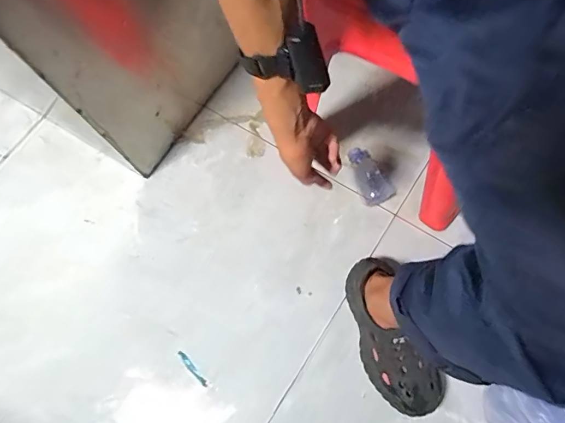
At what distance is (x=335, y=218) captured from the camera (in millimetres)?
856

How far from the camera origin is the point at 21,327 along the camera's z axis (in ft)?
2.790

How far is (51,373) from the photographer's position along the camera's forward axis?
0.807 metres

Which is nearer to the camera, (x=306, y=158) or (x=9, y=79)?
(x=306, y=158)

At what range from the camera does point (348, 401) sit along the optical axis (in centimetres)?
74.7

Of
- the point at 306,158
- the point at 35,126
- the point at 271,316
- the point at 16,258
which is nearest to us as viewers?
the point at 306,158

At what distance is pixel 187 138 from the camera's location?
0.950 meters

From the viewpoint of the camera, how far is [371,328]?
71.2cm

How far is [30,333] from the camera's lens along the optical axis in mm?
838

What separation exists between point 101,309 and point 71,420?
190 mm

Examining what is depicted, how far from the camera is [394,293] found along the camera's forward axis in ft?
1.748

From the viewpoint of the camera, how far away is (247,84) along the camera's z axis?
961 millimetres

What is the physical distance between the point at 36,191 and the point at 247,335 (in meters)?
0.563

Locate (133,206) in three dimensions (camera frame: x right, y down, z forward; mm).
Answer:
(-309, -11, 910)

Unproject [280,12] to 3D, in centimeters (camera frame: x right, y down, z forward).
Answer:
(0.0, -19.9, 41.7)

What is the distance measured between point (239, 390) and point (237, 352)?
6.4 centimetres

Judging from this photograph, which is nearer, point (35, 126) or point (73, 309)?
point (73, 309)

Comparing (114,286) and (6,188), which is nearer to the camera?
(114,286)

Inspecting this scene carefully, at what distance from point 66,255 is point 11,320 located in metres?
0.152

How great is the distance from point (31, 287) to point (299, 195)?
561 millimetres

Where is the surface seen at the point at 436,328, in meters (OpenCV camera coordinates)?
(0.154, 0.117, 0.409)

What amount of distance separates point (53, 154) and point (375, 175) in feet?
2.361

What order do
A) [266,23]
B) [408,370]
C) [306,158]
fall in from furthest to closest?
[408,370]
[306,158]
[266,23]
